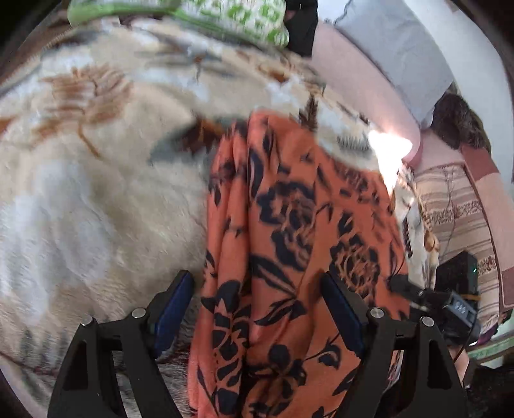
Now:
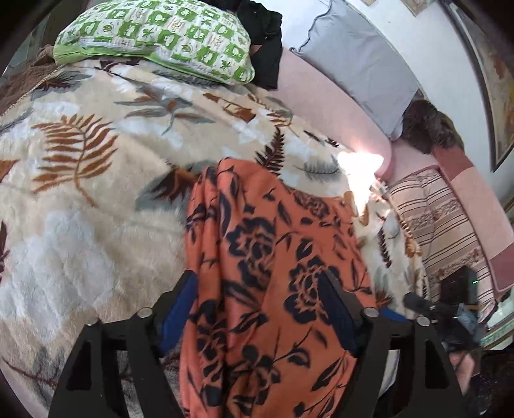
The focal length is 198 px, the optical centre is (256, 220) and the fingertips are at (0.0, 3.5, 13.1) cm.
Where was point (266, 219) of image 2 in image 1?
[305, 183]
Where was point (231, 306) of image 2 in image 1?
[259, 290]
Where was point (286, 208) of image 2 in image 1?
[325, 175]
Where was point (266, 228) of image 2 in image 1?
[304, 193]
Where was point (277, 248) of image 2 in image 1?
[317, 219]
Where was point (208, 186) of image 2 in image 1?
[237, 139]
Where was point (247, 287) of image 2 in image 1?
[281, 265]
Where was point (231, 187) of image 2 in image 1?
[264, 142]
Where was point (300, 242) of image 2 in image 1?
[341, 215]
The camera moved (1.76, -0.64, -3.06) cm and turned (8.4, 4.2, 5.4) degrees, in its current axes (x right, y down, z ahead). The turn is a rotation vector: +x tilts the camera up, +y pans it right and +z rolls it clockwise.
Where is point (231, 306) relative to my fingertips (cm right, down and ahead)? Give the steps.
Match in image 1: (259, 290)
Lens distortion: too large to triangulate
Estimated depth ≈ 11.6 cm
Right of the camera ≈ -1.6 cm
Down from the camera ≈ 5.4 cm
Offset = (right, down, depth) − fingertips = (-1.6, 5.4, 11.6) − (0.0, 3.5, 13.1) = (-1.6, 1.9, -1.5) cm
Between the fingers? maybe
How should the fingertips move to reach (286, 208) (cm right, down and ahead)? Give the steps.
Match in image 1: (325, 175)
Lens distortion: too large to triangulate
Estimated depth ≈ 19.9 cm
Right of the camera = (x − centre x) × depth / focal length = (286 − 256) × 19.9 / 198 = 3.0 cm
Down from the camera = (y − centre y) × depth / focal length = (208 − 220) × 19.9 / 198 = -1.2 cm
Offset = (right, down, depth) − fingertips = (3.0, -1.2, 19.9) − (0.0, 3.5, 13.1) = (3.0, -4.7, 6.8) cm
Between the fingers? no
